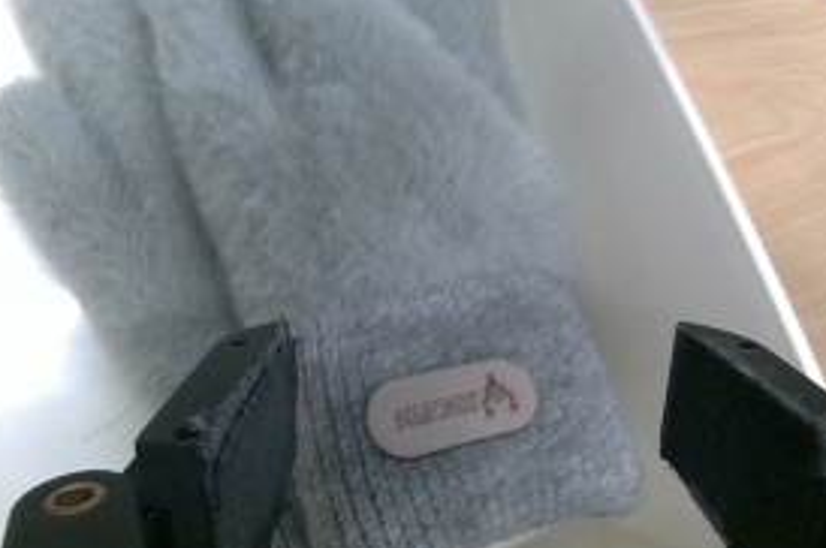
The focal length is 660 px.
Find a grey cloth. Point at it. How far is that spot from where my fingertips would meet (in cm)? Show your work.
Where the fingertips would meet: pixel (480, 371), depth ≈ 11.4 cm
Grey cloth: pixel (263, 152), depth ≈ 14.7 cm
Ahead = object depth − fingertip depth = 14.7 − 11.4 = 3.3 cm
Right of the fingertips ≈ -4.6 cm
Down from the fingertips ≈ -4.7 cm
Distance = √(ahead² + right² + down²) = √(3.3² + (-4.6)² + (-4.7)²) = 7.4 cm
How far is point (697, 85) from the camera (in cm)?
30.7
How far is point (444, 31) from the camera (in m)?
0.173
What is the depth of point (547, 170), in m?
0.168
